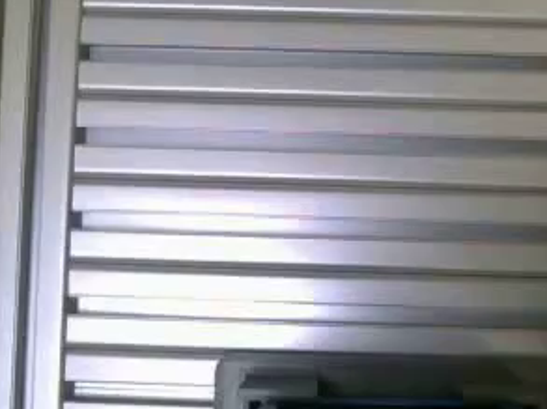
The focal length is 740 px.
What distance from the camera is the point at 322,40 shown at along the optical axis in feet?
1.146

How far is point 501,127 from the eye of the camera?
0.338 meters

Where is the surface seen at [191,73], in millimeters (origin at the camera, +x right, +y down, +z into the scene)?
(-38, -61, 353)

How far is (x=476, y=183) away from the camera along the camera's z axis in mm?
336

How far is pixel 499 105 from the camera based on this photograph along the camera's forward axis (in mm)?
339

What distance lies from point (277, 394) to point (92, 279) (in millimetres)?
105

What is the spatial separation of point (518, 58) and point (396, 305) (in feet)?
0.420

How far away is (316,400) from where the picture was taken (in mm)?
294

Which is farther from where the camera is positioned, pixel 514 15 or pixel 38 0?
pixel 38 0

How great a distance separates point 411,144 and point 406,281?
63 millimetres

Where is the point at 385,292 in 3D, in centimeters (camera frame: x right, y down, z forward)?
(5.2, 4.0, 33.5)

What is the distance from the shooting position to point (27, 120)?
357mm

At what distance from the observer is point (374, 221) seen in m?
0.338

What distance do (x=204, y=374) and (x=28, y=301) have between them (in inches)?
3.63

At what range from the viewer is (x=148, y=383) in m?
0.341

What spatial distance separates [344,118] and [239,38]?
0.063 m

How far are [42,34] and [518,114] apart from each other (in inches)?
9.13

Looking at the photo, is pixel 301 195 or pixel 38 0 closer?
pixel 301 195

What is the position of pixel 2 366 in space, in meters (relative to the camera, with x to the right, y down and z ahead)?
(-0.126, 0.076, 0.347)

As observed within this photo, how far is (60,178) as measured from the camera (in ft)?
1.157

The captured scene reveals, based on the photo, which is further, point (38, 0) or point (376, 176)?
point (38, 0)
